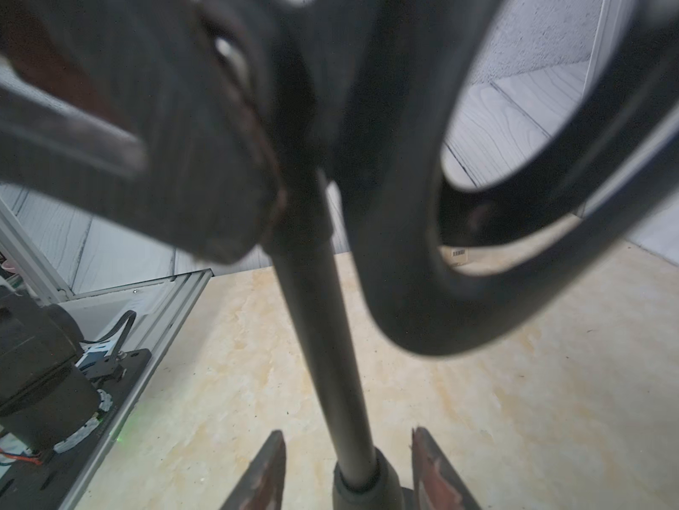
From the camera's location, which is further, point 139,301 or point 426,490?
point 139,301

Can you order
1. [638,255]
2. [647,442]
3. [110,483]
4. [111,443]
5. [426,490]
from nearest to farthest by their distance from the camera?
[426,490], [647,442], [110,483], [111,443], [638,255]

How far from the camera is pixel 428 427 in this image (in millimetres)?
246

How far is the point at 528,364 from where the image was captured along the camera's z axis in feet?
0.92

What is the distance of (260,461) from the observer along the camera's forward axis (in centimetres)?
7.5

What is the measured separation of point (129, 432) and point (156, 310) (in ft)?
0.71

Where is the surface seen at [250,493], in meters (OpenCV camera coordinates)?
(-0.021, 0.052, 0.065)

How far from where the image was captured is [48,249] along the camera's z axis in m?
0.57

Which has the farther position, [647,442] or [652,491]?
[647,442]

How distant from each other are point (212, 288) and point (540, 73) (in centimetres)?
64.8

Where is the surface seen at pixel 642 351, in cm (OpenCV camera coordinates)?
(30.7, 9.1, 27.2)

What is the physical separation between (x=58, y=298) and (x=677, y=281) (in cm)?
100.0

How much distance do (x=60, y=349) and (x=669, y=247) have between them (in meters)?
0.75

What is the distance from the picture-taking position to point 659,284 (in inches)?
13.58

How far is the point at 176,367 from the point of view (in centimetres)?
36.7

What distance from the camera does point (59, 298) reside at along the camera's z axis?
569 mm

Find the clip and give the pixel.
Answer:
[387,309]

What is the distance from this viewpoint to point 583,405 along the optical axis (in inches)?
9.36
